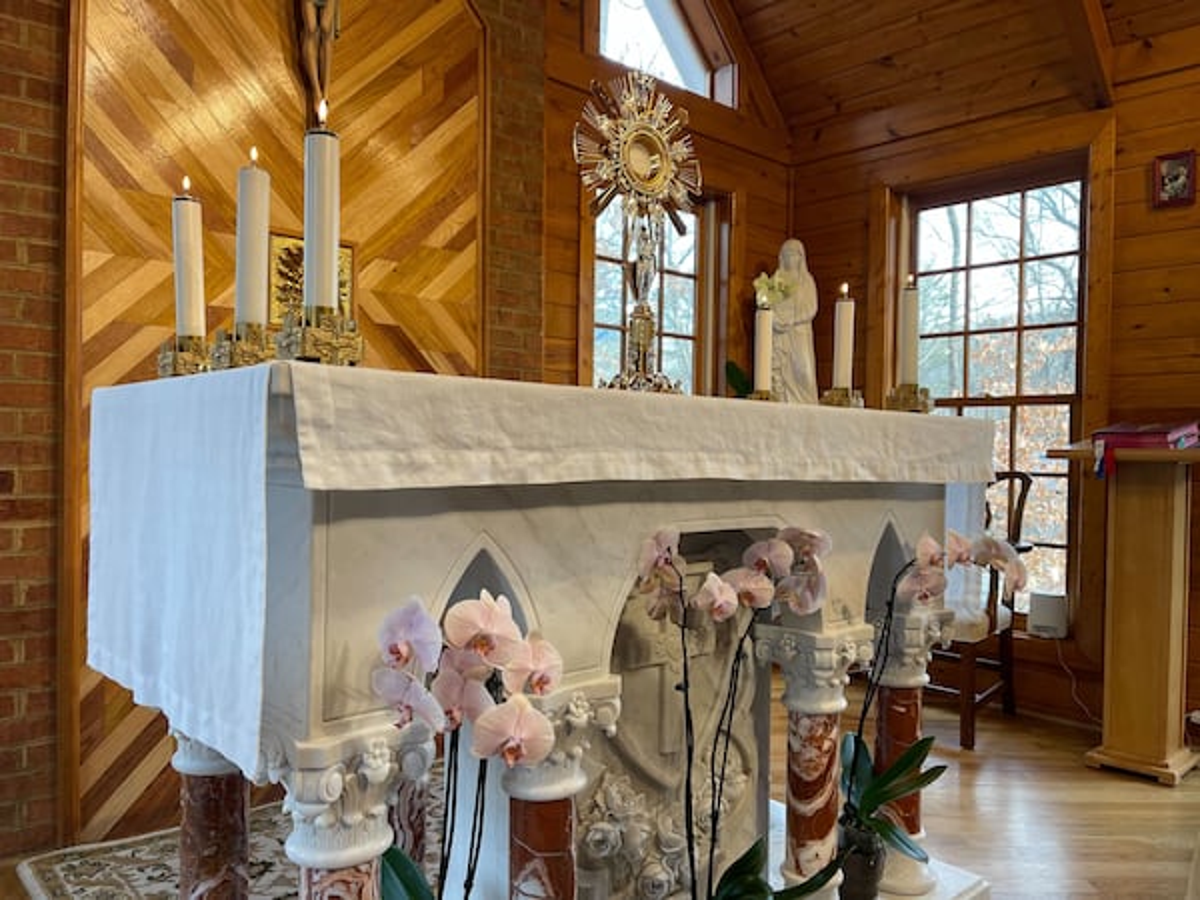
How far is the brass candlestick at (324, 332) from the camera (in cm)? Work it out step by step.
Edge pixels: (277, 333), (362, 343)
Real size ≈ 10.1 cm
Size in the image = √((362 − 277)² + (343 − 333)²) = 86 px
Focal length ≈ 930 px
Distance = focal length × real size / size in the image = 930 × 10.1 / 86 = 109.2 cm
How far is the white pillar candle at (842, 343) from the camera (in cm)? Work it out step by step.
Edge pixels: (846, 282), (842, 389)
Real size ≈ 21.8 cm
Size in the image = √((846 − 842)² + (389 − 282)²) = 107 px
Distance = focal length × real size / size in the image = 930 × 21.8 / 107 = 189.5 cm
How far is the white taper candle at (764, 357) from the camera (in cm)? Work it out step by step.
Edge pixels: (763, 306), (762, 396)
Real size ≈ 17.8 cm
Size in the image = √((763 − 762)² + (396 − 306)²) = 90 px
Distance = focal length × real size / size in the image = 930 × 17.8 / 90 = 183.9 cm
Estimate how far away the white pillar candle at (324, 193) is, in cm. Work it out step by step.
Edge pixels: (322, 99), (321, 310)
Real size ≈ 25.0 cm
Size in the image = √((322 − 321)² + (310 − 99)²) = 211 px
Distance = focal length × real size / size in the image = 930 × 25.0 / 211 = 110.2 cm
